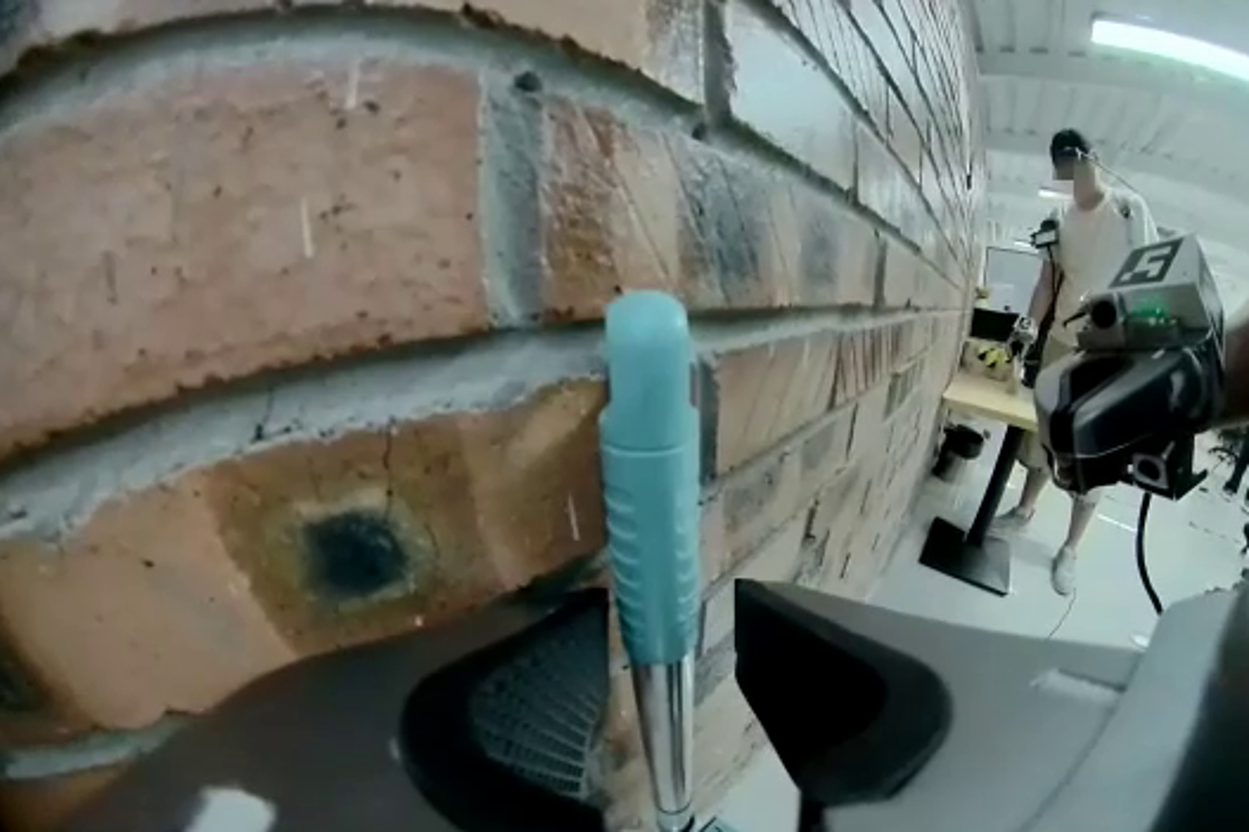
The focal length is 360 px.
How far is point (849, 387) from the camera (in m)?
0.23
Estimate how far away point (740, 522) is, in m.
0.16
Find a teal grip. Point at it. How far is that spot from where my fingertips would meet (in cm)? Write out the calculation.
Where the fingertips would meet: pixel (702, 569), depth ≈ 11.0 cm
Teal grip: pixel (648, 427), depth ≈ 8.0 cm
Forward = object depth - fingertip depth = 8.0 - 11.0 = -3.0 cm
Right of the fingertips ≈ -1.5 cm
Down from the fingertips ≈ -4.8 cm
Straight-line distance = √(forward² + right² + down²) = √((-3.0)² + (-1.5)² + (-4.8)²) = 5.9 cm
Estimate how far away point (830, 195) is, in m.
0.15
